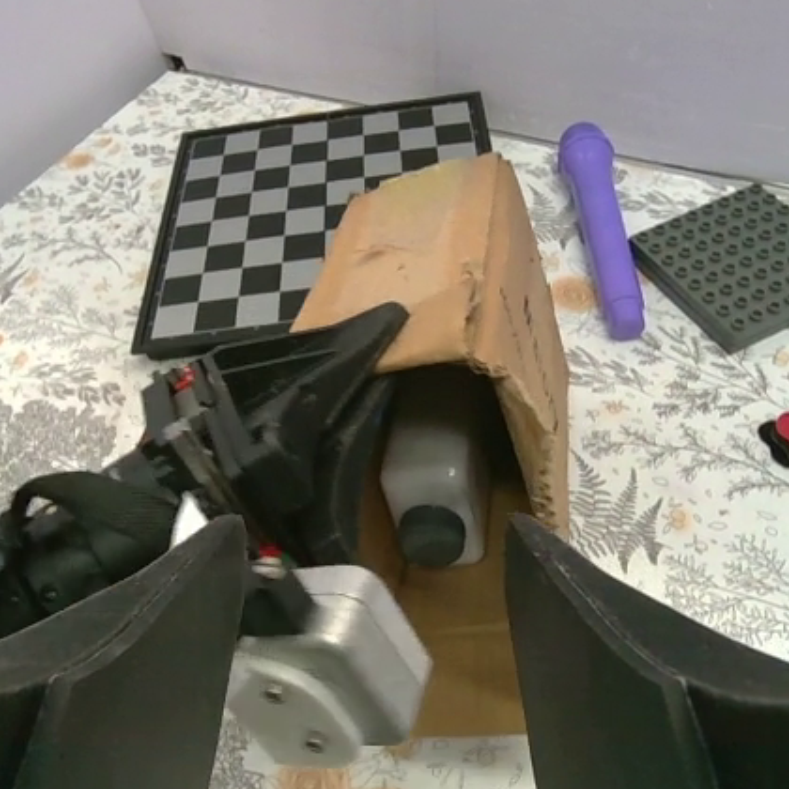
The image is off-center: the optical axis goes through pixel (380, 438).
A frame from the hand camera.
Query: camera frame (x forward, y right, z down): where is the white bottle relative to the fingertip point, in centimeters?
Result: (17.0, 2.6, -1.0)
